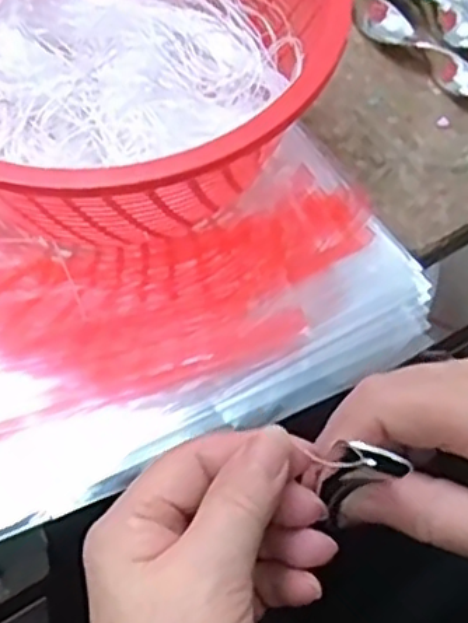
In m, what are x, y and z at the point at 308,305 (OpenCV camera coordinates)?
(0.029, -0.002, 0.325)

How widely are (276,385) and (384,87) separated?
0.167 m

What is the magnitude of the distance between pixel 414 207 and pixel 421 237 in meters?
0.015

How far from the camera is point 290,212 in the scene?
0.346 meters

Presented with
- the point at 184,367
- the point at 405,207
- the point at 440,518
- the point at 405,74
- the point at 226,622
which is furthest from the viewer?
the point at 405,74

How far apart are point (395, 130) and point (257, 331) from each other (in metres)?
0.128

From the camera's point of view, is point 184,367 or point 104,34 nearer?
point 184,367

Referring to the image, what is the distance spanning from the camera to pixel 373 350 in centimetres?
32.4

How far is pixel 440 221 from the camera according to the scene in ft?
1.182

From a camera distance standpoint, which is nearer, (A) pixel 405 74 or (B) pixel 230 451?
(B) pixel 230 451

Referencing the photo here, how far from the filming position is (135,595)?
23.4 centimetres

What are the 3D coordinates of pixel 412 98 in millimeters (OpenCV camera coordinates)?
(83, -99, 397)

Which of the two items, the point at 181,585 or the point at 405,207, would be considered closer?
the point at 181,585

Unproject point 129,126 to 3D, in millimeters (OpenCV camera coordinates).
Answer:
(-42, -75, 333)

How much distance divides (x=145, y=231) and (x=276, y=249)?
65 mm

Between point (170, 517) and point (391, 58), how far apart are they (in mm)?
260

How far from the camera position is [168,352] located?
0.320m

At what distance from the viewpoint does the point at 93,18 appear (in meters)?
0.369

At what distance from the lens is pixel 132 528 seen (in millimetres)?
253

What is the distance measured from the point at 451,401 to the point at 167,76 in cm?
18.6

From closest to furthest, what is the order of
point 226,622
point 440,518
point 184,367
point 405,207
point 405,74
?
point 226,622
point 440,518
point 184,367
point 405,207
point 405,74

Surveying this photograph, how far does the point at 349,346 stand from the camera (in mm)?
323

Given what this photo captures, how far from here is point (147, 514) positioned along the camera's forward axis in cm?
25.9
